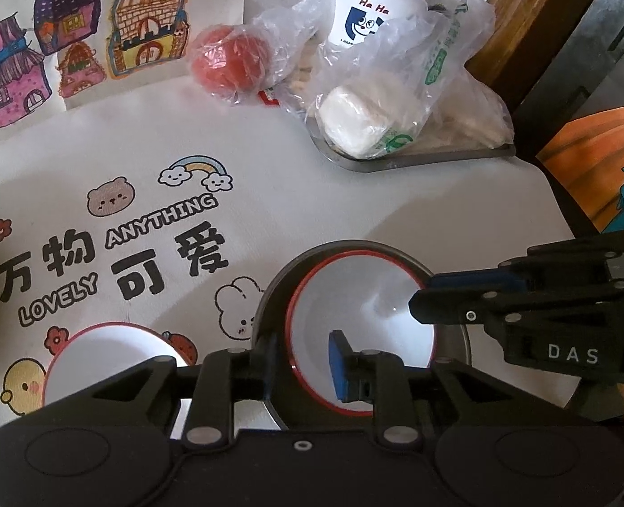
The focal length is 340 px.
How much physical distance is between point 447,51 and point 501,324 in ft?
0.766

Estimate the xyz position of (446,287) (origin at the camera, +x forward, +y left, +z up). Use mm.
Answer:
(163, -70, -18)

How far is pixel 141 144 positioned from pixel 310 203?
0.153 metres

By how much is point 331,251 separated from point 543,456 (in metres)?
0.147

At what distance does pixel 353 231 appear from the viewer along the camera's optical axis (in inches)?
10.25

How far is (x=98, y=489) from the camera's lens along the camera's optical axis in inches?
1.43

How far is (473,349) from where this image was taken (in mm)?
236

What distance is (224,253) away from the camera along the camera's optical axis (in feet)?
0.733

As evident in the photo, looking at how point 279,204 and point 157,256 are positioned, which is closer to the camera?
point 157,256

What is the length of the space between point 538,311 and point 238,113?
28.9cm

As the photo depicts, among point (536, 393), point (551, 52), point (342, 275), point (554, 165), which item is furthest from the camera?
point (554, 165)

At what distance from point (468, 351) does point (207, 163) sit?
234 mm

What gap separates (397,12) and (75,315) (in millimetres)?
373

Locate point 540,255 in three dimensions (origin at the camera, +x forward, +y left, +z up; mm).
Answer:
(160, -131, 0)

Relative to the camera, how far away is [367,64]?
249mm

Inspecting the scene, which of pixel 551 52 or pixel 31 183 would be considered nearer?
pixel 31 183

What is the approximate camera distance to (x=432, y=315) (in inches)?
6.51

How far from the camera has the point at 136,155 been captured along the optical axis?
0.792 feet

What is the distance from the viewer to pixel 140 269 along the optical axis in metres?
0.201

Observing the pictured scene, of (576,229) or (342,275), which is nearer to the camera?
(342,275)

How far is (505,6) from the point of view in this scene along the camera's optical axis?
1.057 ft

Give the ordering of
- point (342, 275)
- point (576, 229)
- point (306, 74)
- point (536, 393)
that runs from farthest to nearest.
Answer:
point (576, 229), point (306, 74), point (536, 393), point (342, 275)

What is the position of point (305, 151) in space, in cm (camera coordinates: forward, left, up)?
(28.9, 0.5, 9.0)
